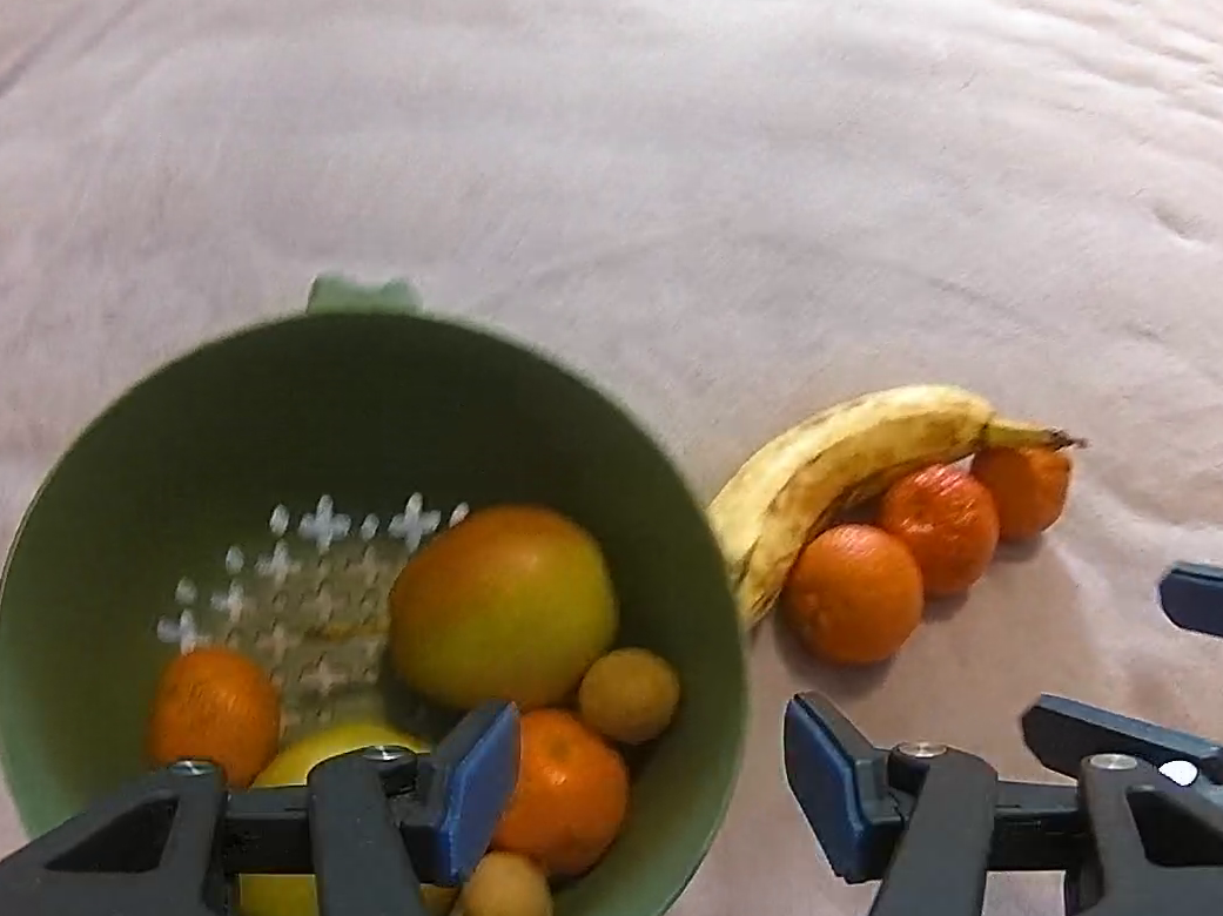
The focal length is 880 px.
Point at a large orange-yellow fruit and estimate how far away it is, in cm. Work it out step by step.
Pixel: (506, 604)
Endpoints: (388, 608), (619, 608)
Size in the image = 619 - 388 = 231 px
Physical size ≈ 6.8 cm
Distance from the camera = focal length * physical size / size in the image = 880 * 6.8 / 231 = 25.9 cm
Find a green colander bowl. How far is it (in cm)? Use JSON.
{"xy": [295, 428], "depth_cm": 26.6}
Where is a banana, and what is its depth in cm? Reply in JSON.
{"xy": [859, 451], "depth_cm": 31.8}
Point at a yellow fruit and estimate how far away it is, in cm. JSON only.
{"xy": [271, 897], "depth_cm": 18.5}
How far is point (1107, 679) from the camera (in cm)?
30.9
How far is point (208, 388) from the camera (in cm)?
23.5
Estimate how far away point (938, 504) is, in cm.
30.5
